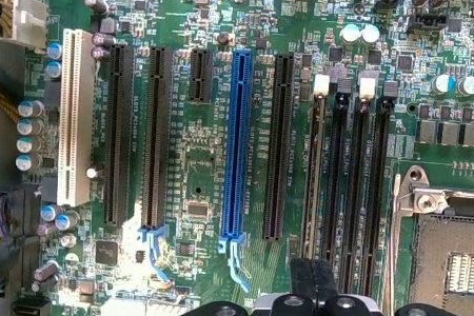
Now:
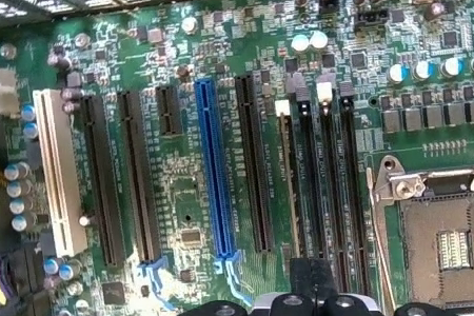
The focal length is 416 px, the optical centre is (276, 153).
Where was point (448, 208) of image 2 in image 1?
[466, 230]
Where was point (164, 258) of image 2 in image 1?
[166, 227]
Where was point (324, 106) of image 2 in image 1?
[363, 103]
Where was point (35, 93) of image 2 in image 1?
[66, 31]
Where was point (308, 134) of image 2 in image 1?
[339, 128]
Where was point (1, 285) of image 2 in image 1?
out of view
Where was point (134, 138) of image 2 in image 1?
[159, 98]
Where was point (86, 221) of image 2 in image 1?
[94, 174]
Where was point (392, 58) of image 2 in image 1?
[439, 67]
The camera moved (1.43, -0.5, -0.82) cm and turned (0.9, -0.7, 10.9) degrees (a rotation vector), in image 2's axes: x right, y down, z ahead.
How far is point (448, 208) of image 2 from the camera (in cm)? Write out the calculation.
In image 1: (466, 230)
Lens distortion: small
Without the rotation = (466, 230) rotated by (-0.9, 0.7, -10.9) degrees = (484, 199)
Parallax in x = 484 - 448 = 36 px
Pixels from centre = 484 - 276 = 208 px
Depth = (focal length * move right - pixels from centre * move ahead) / parallax = (416 * 1.43 - 208 * (-0.82)) / 36 = (594.88 - (-170.56)) / 36 = 765.44 / 36 = 21.3 cm
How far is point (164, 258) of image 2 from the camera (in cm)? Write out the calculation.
In image 1: (166, 227)
Lens distortion: small
Without the rotation = (166, 227) rotated by (-0.9, 0.7, -10.9) degrees = (188, 253)
Parallax in x = 188 - 164 = 24 px
Pixels from centre = 188 - 276 = -88 px
Depth = (focal length * move right - pixels from centre * move ahead) / parallax = (416 * 1.43 - (-88) * (-0.82)) / 24 = (594.88 - 72.16) / 24 = 522.72 / 24 = 21.8 cm
